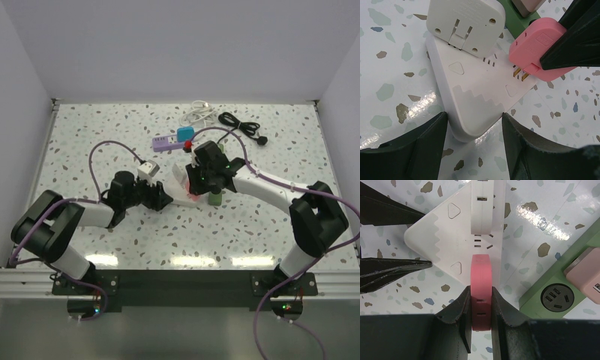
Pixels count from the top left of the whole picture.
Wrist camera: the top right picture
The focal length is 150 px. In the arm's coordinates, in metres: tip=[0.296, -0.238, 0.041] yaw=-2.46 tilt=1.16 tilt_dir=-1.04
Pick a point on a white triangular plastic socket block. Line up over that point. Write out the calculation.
White triangular plastic socket block: at (472, 97)
Spot straight below the gripper: (474, 115)
Error right in the picture ≈ -0.006 m
Error up in the picture ≈ 0.015 m
Picture right, in the arm's axes = (cos(yaw), sin(yaw)) = (cos(-2.46), sin(-2.46)) = (-0.777, -0.630)
Picture up, in the arm's axes = (-sin(yaw), cos(yaw)) = (0.630, -0.777)
Move = error right * picture right + error up * picture up = -0.006 * (-0.777, -0.630) + 0.015 * (0.630, -0.777) = (0.014, -0.008) m
New position = tip + move = (0.296, -0.238) + (0.014, -0.008) = (0.310, -0.246) m
Length of the move = sqrt(0.014^2 + (-0.008)^2) = 0.016 m
Lined up before the move (within 0.02 m)? 0.016 < 0.02, so yes
